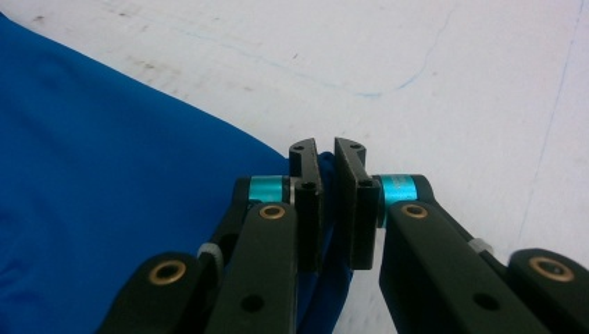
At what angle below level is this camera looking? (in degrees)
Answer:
Around 61°
